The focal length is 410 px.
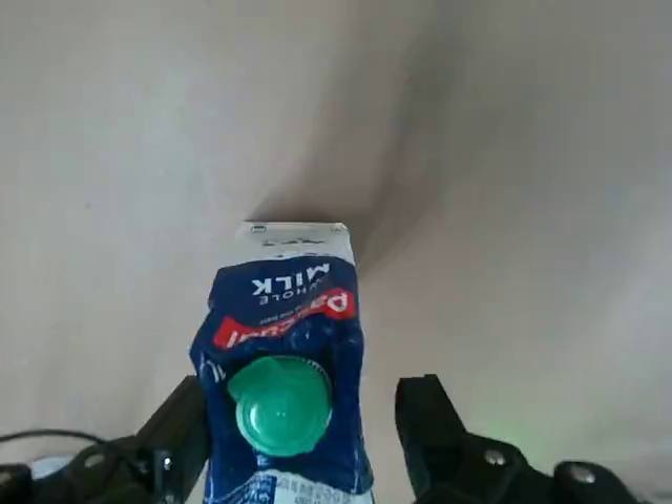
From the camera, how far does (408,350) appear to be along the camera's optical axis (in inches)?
13.95

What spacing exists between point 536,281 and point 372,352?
0.151 m

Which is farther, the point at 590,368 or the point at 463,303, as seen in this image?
the point at 590,368

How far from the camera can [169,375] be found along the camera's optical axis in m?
0.346

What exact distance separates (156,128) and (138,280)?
11.7cm

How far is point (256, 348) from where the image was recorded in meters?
0.135

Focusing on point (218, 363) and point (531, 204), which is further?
point (531, 204)

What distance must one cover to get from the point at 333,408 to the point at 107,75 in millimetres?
259

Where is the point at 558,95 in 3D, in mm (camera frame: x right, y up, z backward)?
(157, 116, -289)

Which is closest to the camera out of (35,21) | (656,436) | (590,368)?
(35,21)

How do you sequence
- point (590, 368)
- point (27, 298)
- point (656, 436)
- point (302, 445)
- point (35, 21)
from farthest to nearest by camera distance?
point (656, 436), point (590, 368), point (27, 298), point (35, 21), point (302, 445)

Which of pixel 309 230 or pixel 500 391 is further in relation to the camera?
pixel 500 391

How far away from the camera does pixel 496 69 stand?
28.0 centimetres

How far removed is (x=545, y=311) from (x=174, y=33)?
355 millimetres

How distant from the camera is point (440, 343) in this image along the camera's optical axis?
13.96 inches

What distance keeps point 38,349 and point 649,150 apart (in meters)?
0.508

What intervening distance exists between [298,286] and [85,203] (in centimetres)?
21.3

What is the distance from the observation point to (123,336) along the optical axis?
32.9 centimetres

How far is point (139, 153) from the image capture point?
0.281 metres

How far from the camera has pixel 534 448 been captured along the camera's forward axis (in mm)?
407

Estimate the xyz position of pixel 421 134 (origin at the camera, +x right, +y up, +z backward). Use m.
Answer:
(0.059, 0.087, -0.291)

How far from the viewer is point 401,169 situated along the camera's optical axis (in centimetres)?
29.9

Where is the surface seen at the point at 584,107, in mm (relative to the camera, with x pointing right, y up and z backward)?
(178, 108, -293)
